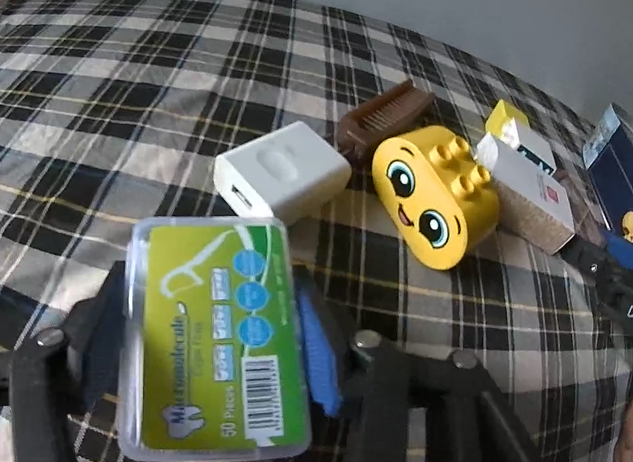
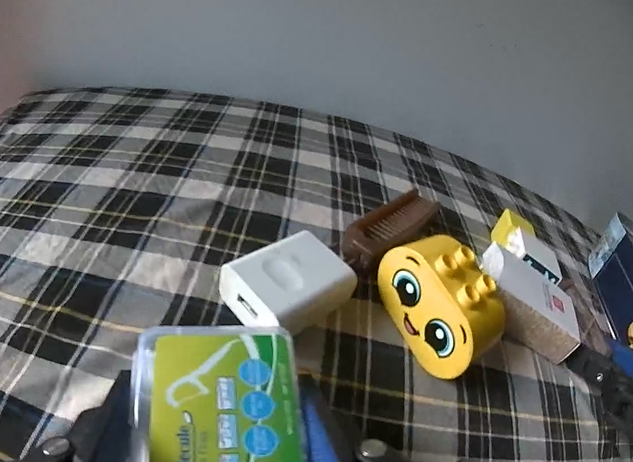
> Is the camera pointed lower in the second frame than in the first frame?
no
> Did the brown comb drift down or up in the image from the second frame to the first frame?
up
